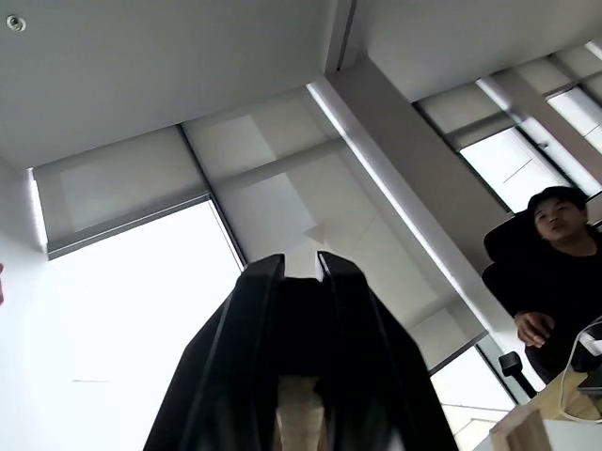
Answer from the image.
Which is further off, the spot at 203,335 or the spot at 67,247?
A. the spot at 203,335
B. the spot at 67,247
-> B
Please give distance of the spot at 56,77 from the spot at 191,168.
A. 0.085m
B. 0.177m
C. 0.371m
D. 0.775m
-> D
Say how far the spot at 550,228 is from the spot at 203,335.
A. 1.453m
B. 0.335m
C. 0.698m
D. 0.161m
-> A
